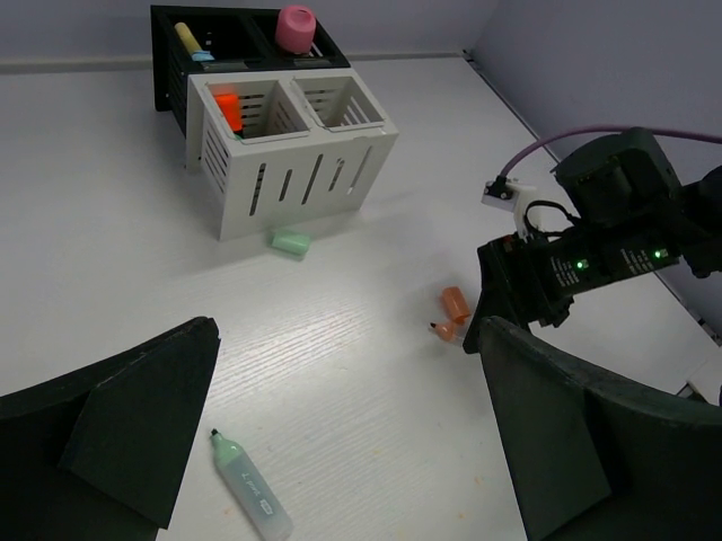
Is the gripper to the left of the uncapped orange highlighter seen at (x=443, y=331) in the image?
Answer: Yes.
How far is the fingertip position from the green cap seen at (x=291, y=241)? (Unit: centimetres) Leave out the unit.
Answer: 34.7
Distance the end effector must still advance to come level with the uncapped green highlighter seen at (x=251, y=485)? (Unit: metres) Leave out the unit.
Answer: 0.010
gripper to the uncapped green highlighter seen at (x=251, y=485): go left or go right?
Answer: left
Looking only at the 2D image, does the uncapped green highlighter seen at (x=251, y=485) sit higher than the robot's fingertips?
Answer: No.
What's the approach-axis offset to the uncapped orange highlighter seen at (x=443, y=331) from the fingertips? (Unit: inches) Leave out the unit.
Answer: 7.3
